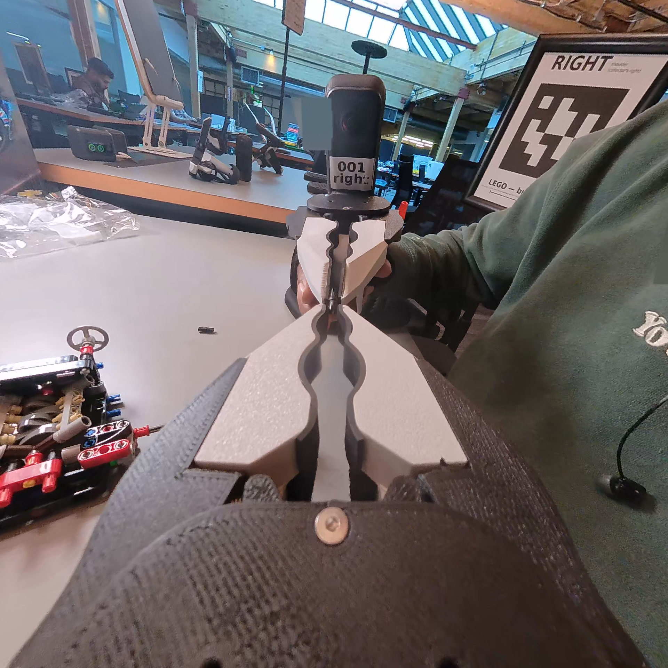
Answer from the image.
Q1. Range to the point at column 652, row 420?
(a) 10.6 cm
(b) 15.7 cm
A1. b

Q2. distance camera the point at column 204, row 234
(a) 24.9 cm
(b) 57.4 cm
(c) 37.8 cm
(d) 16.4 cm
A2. b

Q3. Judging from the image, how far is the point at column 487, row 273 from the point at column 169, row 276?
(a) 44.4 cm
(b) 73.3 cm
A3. a

